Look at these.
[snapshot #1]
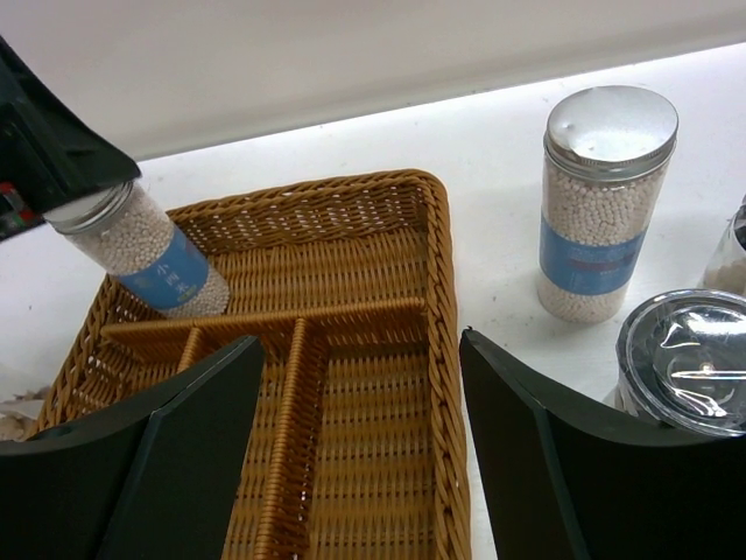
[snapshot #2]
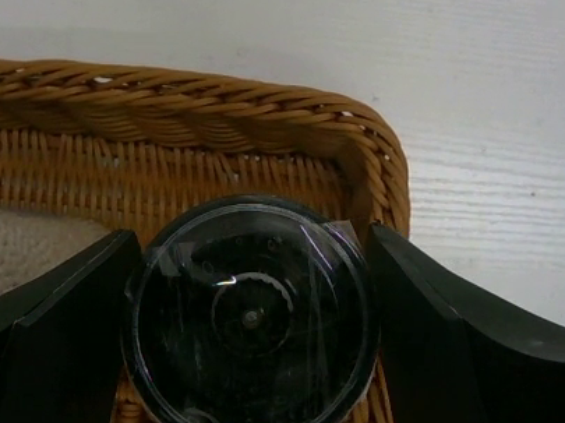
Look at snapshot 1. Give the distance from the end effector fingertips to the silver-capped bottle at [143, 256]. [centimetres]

23.4

